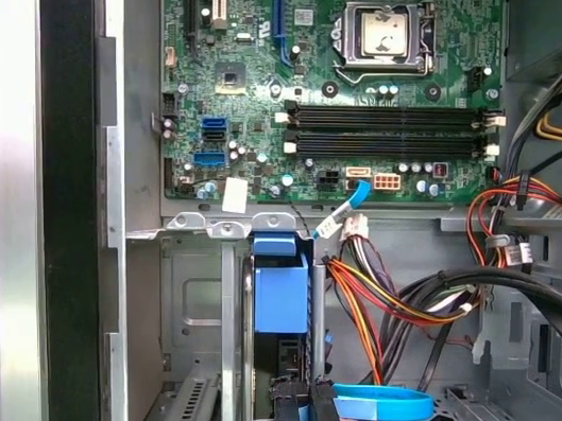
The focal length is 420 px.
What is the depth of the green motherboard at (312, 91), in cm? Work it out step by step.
Physical size ≈ 24.5 cm
Edge pixels: (162, 91), (498, 91)
Size in pixels = 498 − 162 = 336 px
Depth = focal length × physical size ÷ size in pixels = 420 × 24.5 ÷ 336 = 30.6 cm
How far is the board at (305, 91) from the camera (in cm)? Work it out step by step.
Physical size ≈ 24.4 cm
Edge pixels: (163, 91), (498, 91)
Size in pixels = 498 − 163 = 335 px
Depth = focal length × physical size ÷ size in pixels = 420 × 24.4 ÷ 335 = 30.6 cm
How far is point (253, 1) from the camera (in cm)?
30.0
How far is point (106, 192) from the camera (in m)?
0.15
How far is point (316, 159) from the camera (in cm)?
30.6
